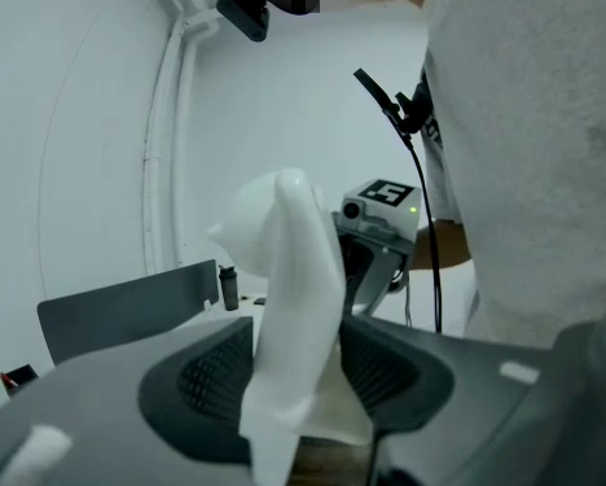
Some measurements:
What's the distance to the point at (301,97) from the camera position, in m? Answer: 0.952 m
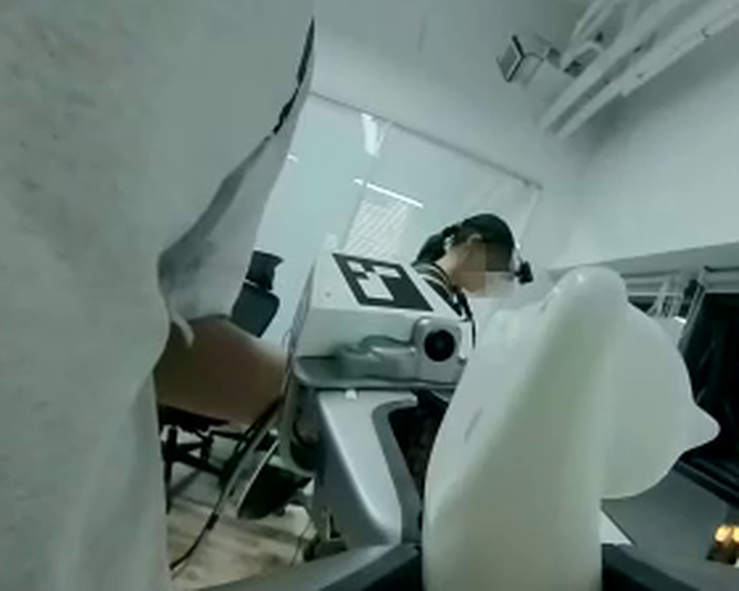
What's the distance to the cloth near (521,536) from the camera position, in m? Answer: 0.074 m
